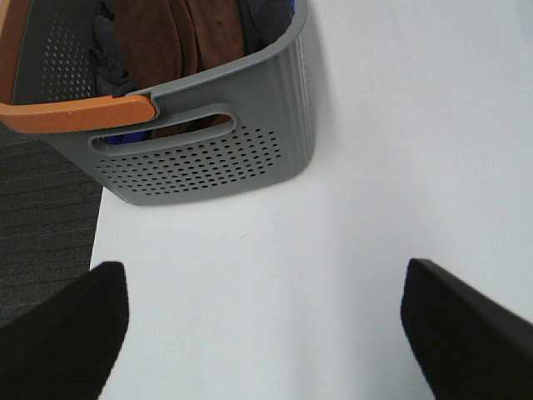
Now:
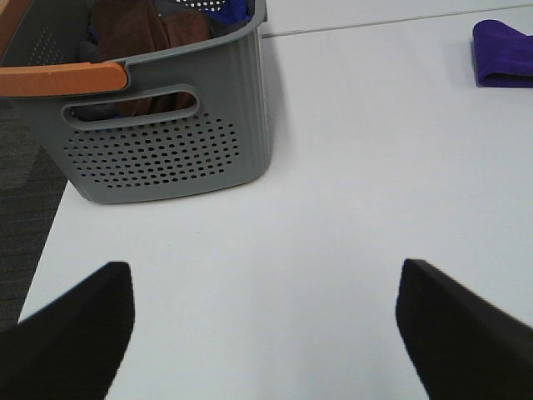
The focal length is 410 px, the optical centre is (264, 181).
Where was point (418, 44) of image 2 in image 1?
out of view
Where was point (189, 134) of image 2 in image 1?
[226, 146]
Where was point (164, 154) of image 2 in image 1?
[201, 165]
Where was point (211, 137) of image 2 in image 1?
[251, 146]
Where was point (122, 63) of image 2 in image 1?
[148, 95]
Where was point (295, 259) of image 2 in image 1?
[347, 268]
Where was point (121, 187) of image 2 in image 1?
[159, 194]
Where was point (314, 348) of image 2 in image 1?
[373, 369]
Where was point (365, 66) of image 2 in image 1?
[417, 15]
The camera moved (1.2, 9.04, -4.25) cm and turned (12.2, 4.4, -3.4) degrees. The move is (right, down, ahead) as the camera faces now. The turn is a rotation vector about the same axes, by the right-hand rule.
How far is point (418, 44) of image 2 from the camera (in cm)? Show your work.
Match in image 1: out of view, so can't triangulate
Depth ≈ 64.2 cm
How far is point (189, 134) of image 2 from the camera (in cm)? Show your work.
Match in image 1: (226, 146)
Lens distortion: small
Corrected for the turn = (226, 146) rotated by (-12.2, -4.4, 3.4) degrees = (193, 231)
Shift in y = 231 - 134 = 97 px
Pixels from centre = 231 - 181 = 50 px
Depth = (focal length × move down - pixels from centre × move ahead) / shift = (410 × 9.04 - 50 × (-4.25)) / 97 = (3706.4 - (-212.5)) / 97 = 3918.9 / 97 = 40.4 cm
